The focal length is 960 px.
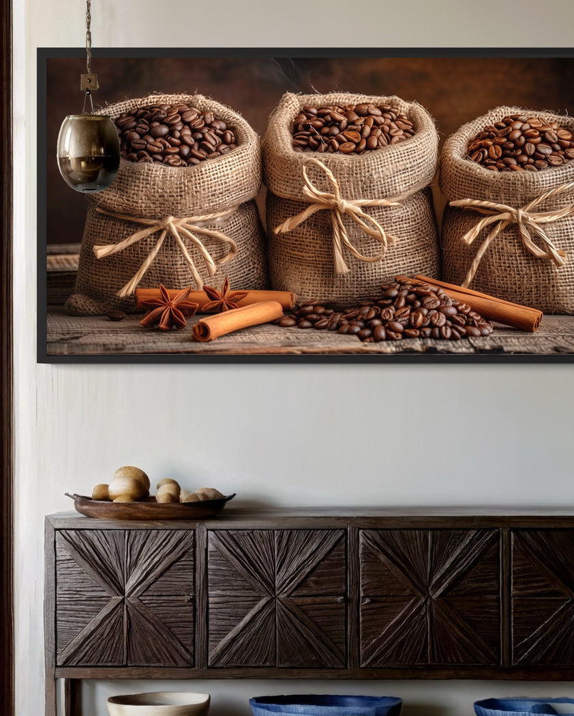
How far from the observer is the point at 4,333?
3017 millimetres

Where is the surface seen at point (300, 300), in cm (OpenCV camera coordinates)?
(4, -18, 295)

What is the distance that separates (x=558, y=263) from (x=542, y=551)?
88 centimetres

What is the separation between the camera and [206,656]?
8.63 ft

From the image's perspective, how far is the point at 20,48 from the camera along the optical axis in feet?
10.0

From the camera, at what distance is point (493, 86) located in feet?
9.66

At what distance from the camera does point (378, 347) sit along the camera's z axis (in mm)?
2919

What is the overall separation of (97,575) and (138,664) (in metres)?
0.27

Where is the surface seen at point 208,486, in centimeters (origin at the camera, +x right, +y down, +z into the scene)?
(-24, 40, 297)

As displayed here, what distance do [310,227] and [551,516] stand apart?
3.66 feet

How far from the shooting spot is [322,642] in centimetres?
261

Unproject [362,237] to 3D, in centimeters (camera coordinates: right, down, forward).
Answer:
(23, -37, 294)

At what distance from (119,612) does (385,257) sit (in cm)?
130

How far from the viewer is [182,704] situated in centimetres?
275

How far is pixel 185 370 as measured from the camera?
9.75 ft

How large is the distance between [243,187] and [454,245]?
0.67m

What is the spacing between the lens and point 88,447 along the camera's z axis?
9.79 ft

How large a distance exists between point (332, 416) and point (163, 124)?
1031 mm
